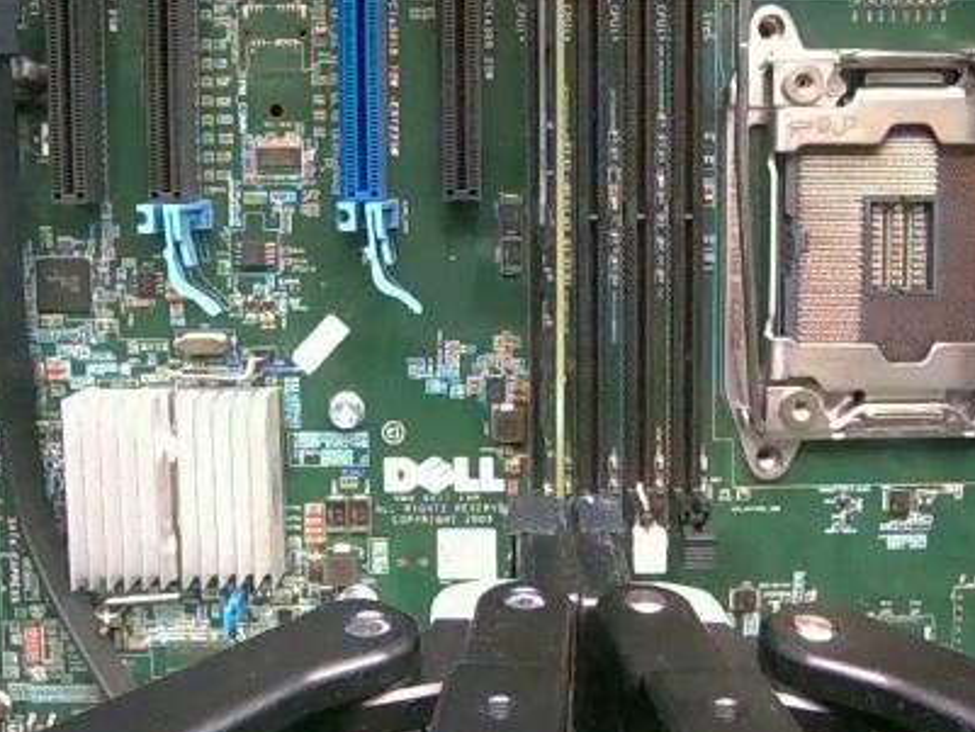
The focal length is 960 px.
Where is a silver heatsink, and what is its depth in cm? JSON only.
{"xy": [176, 487], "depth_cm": 20.4}
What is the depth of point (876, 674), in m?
0.091
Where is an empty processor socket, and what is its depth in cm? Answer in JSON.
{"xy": [905, 237], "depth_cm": 21.1}
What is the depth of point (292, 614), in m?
0.215
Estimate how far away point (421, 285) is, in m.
0.211
